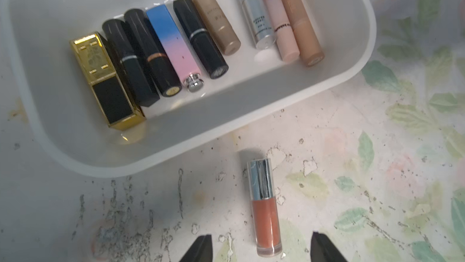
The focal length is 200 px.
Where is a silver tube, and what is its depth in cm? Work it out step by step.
Location: (254, 6)
Edge pixels: (242, 11), (264, 3)
Apparent span = sqrt((264 - 242)^2 + (11 - 3)^2) = 23 px
Real span ≈ 2.3 cm
Distance = focal length * real span / apparent span = 200 * 2.3 / 23 = 20.0 cm
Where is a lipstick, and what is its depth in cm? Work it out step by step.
Location: (265, 205)
Edge pixels: (252, 209), (276, 206)
Apparent span = sqrt((276 - 252)^2 + (209 - 206)^2) = 24 px
Real span ≈ 2.1 cm
Distance = focal length * real span / apparent span = 200 * 2.1 / 24 = 17.5 cm
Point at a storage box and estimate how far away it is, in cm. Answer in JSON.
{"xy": [371, 35], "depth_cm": 15.7}
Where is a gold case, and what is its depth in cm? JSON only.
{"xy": [102, 78], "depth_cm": 16.5}
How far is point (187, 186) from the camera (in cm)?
18.5
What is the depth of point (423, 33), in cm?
24.2
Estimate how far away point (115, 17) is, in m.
0.20
